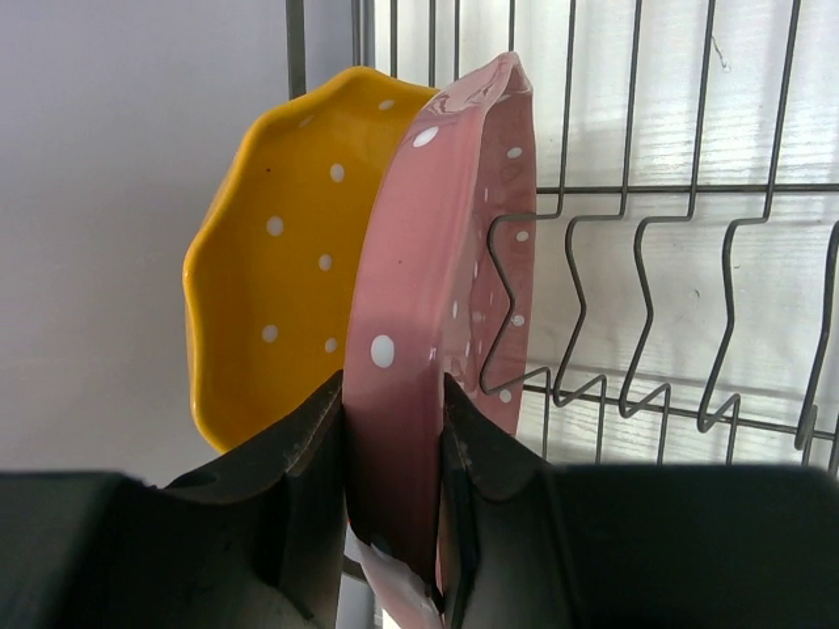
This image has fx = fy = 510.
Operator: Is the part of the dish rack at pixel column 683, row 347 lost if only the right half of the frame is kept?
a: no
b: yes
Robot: a
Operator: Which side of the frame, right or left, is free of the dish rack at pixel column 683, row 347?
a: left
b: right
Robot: a
